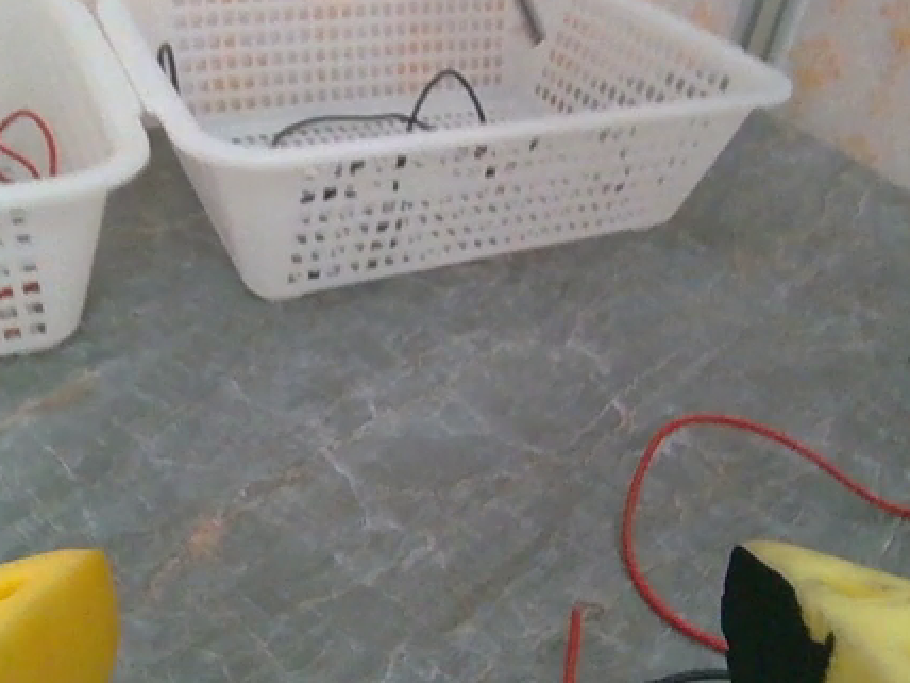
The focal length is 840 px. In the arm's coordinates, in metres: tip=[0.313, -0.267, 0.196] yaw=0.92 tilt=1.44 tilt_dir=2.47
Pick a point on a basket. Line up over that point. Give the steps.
Basket: at (611, 118)
Going straight down, the gripper lands: below the picture
Offset right in the picture: about 0.106 m
Offset up in the picture: about 0.318 m
Picture right, in the arm's axes = (cos(yaw), sin(yaw)) = (cos(0.92), sin(0.92)) = (0.606, 0.796)
Picture up, in the arm's axes = (-sin(yaw), cos(yaw)) = (-0.796, 0.606)
Move = offset right * picture right + offset up * picture up = 0.106 * (0.606, 0.796) + 0.318 * (-0.796, 0.606) = (-0.189, 0.277) m
Goal = tip + move = (0.313, -0.267) + (-0.189, 0.277) = (0.124, 0.010) m
Length of the move = sqrt((-0.189)^2 + 0.277^2) = 0.335 m
Lined up before the move (within 0.02 m)? 0.335 >= 0.02, so no
